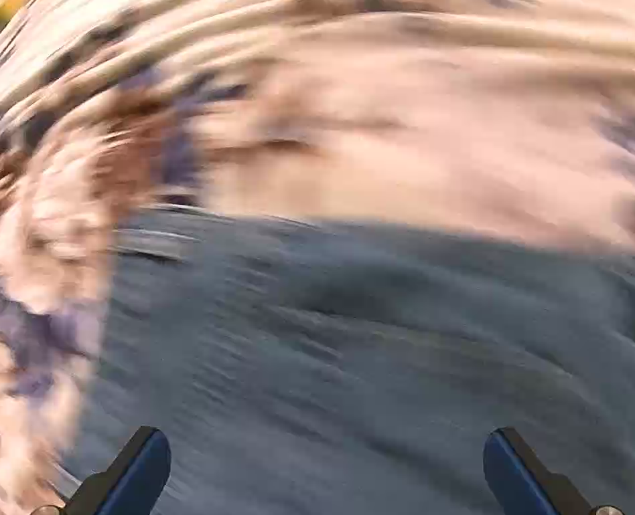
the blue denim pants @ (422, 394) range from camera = 18 centimetres
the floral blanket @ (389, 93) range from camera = 26 centimetres
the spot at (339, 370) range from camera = 20 centimetres
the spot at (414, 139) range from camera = 24 centimetres
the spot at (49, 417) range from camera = 24 centimetres
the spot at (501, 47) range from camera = 26 centimetres
